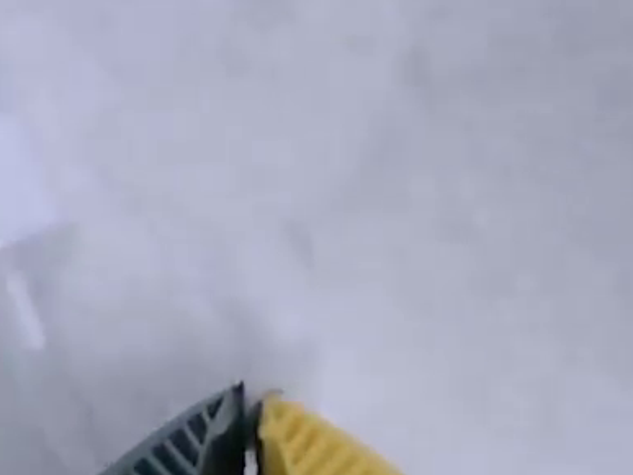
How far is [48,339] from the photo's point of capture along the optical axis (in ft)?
0.424

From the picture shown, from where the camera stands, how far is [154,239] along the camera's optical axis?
0.124 metres

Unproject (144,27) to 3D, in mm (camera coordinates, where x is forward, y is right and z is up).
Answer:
(116, -26, 32)

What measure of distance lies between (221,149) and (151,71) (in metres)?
0.016

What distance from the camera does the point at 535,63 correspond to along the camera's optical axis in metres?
0.116

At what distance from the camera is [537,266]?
12.4cm

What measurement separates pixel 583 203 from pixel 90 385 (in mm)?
91

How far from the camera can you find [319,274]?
125 millimetres

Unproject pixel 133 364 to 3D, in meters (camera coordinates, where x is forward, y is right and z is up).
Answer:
(0.130, -0.033, -0.023)

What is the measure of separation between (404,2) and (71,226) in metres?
0.064

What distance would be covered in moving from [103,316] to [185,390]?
0.064 ft

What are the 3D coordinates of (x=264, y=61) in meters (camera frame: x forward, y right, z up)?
(0.117, -0.008, 0.027)

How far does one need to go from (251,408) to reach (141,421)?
2.1cm

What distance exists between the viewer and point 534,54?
116 millimetres

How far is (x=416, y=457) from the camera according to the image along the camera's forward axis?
0.134 metres

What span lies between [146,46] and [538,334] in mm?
80

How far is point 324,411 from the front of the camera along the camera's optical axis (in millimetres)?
132

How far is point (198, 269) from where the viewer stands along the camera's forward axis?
0.125 metres
